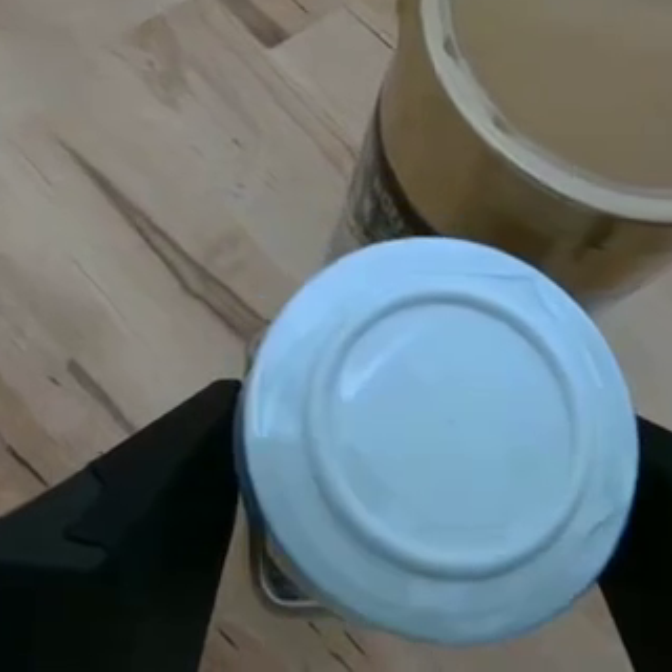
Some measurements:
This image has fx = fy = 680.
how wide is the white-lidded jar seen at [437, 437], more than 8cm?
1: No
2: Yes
1
